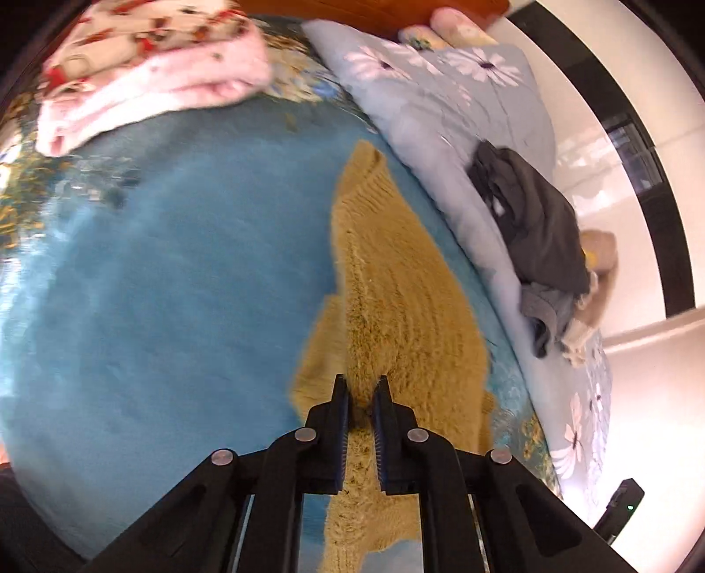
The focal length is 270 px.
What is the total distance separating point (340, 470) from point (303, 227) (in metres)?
0.266

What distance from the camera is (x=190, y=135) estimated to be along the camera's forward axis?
0.229m

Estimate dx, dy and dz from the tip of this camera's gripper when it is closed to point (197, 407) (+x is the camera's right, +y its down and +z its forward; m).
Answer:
(-0.134, 0.047, 0.057)

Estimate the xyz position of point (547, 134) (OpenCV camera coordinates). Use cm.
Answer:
(77.0, -71.1, 71.5)

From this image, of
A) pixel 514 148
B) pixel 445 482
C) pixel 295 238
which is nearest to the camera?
pixel 445 482

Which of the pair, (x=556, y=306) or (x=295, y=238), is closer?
(x=295, y=238)

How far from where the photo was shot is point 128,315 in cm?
16.9

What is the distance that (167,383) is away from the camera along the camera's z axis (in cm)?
17.8

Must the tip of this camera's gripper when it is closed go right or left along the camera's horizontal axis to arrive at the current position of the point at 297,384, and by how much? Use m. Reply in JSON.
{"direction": "left", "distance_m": 0.054}

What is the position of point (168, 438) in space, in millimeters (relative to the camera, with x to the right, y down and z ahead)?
(-156, 107, 165)

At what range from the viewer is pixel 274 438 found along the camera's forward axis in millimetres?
217

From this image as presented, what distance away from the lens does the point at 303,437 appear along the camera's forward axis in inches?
3.00

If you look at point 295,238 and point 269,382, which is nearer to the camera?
point 269,382

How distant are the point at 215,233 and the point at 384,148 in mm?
330

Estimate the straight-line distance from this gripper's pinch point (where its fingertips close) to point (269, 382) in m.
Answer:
0.131

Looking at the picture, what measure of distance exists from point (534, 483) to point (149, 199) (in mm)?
335

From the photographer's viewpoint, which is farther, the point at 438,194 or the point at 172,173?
the point at 438,194

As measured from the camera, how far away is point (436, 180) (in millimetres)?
392

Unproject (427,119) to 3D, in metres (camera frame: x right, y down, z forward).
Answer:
(0.133, -0.362, 0.409)

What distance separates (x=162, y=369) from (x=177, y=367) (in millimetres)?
14

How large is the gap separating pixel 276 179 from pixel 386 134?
0.731ft

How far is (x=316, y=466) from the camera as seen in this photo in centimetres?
6.9

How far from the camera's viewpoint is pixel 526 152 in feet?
2.196

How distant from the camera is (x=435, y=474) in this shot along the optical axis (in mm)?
60

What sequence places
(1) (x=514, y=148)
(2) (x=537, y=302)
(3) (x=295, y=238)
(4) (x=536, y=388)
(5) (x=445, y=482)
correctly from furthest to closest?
(1) (x=514, y=148), (4) (x=536, y=388), (2) (x=537, y=302), (3) (x=295, y=238), (5) (x=445, y=482)

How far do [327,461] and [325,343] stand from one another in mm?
179

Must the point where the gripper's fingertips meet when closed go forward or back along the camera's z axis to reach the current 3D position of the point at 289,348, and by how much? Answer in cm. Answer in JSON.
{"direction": "forward", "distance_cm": 11.9}
